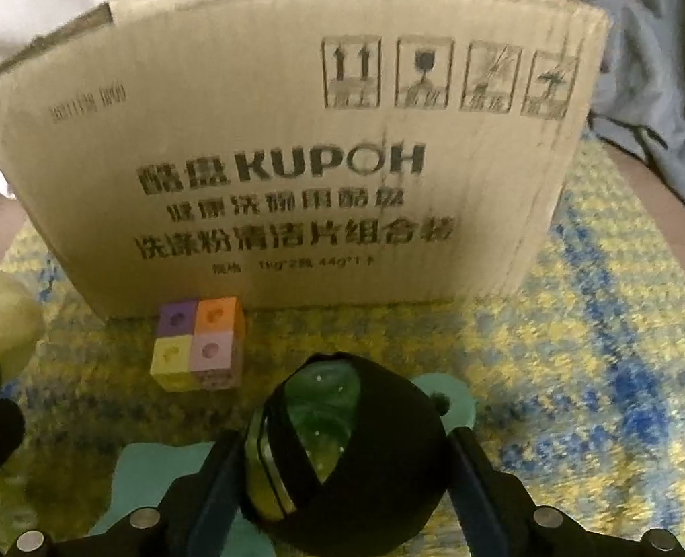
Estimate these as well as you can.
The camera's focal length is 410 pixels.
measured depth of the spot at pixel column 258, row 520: 9.4cm.
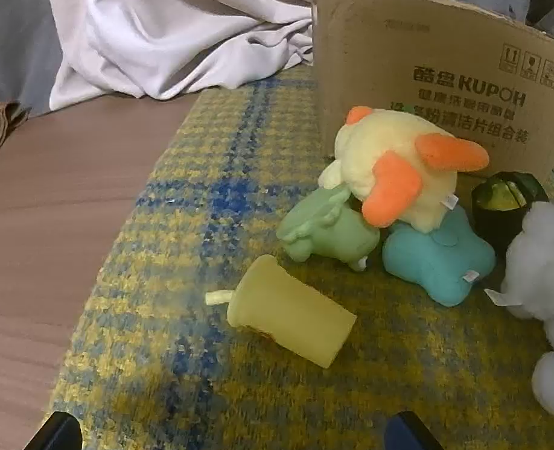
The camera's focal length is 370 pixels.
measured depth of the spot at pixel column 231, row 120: 39.0cm.
